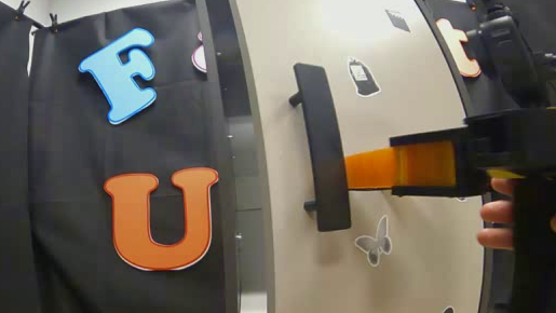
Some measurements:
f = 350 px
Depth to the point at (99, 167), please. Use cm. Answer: 86.1 cm
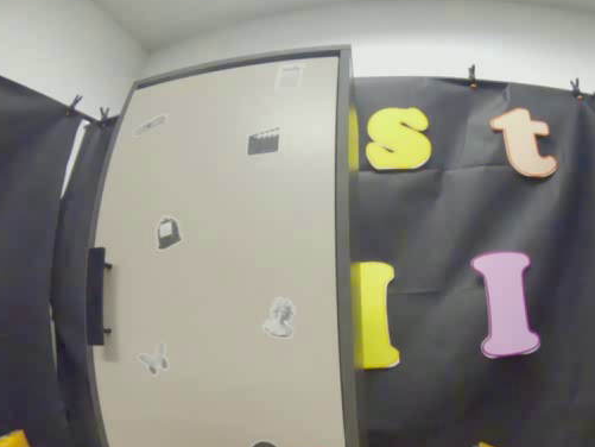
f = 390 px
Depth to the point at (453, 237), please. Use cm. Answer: 81.6 cm
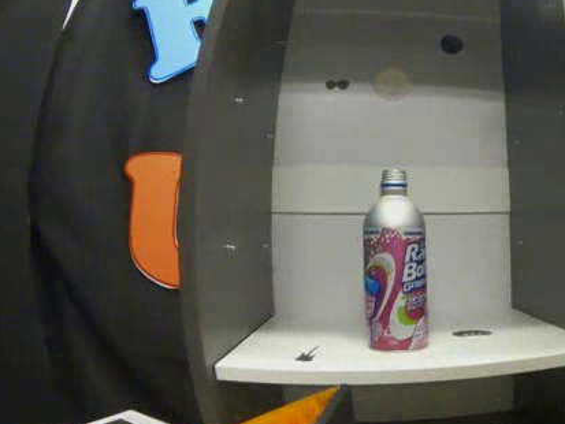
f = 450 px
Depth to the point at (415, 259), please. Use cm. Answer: 40.1 cm
